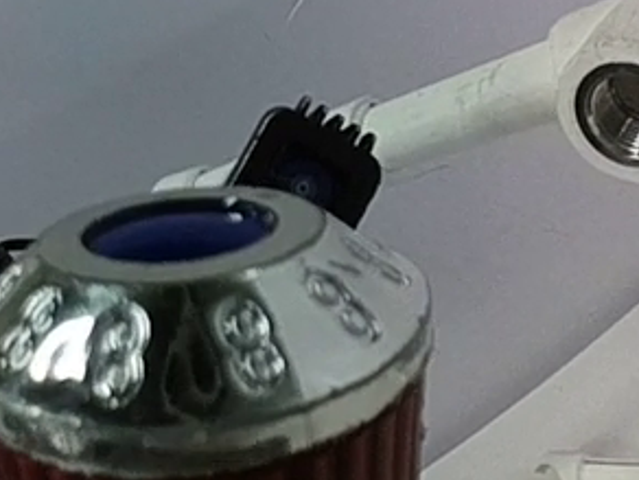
depth from camera for the point at 123,47
(in inches) Roughly is fine. Number only.
25

Check: the point at 173,5 nearer than 19 inches to camera? Return a boolean.
false

What is the distance between the point at 123,47 and the point at 173,5, measured point to point? (in inches) Roughly is fine. Number only.
2

Distance of the point at 252,86 relative to the point at 333,248? (in inches) Roughly is fine. Number only.
25

